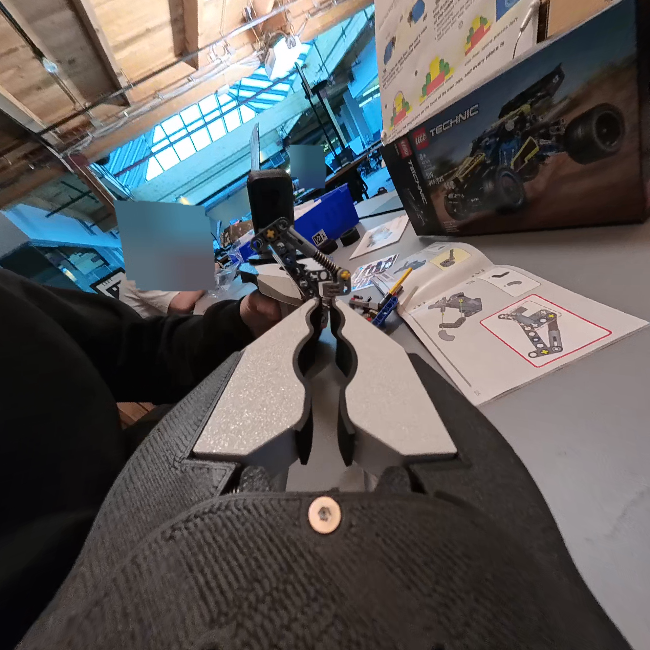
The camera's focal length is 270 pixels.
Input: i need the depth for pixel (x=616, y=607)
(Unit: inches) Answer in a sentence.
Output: Pixel (x=616, y=607) lies at roughly 3.5in from the camera.
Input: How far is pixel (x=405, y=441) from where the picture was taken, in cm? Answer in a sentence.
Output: The estimated depth of pixel (x=405, y=441) from the camera is 6.6cm.
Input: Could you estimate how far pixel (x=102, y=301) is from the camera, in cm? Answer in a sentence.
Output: The range from the camera to pixel (x=102, y=301) is 39.4cm.
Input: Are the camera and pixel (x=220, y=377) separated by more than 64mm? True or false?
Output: true
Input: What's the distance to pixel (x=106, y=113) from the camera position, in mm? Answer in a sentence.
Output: The depth of pixel (x=106, y=113) is 3960mm.
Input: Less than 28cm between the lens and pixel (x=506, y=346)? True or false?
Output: true
